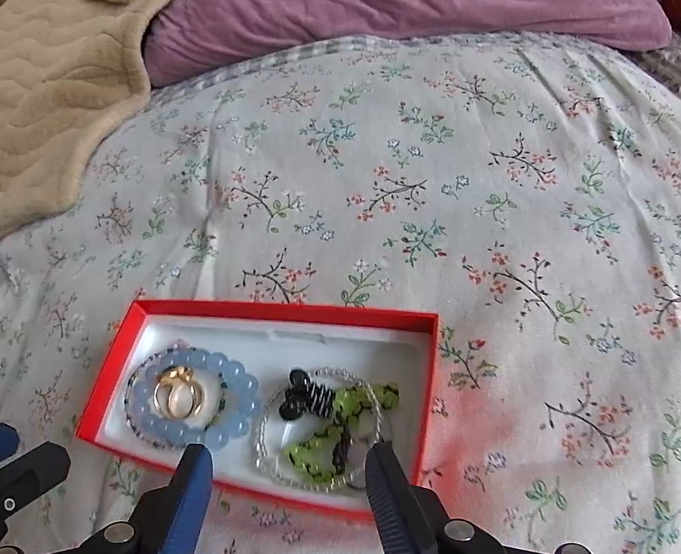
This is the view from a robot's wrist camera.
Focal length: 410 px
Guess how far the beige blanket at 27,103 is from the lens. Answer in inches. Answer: The depth is 18.7 in.
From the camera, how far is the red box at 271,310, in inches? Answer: It's 8.3 in away.
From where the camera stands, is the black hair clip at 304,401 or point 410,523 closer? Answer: The closer one is point 410,523.
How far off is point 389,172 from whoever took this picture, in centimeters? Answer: Around 31.7 cm.
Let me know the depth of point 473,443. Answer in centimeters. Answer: Point 473,443 sits about 19.1 cm away.
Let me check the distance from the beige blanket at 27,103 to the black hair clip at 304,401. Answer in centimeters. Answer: approx 66.6 cm
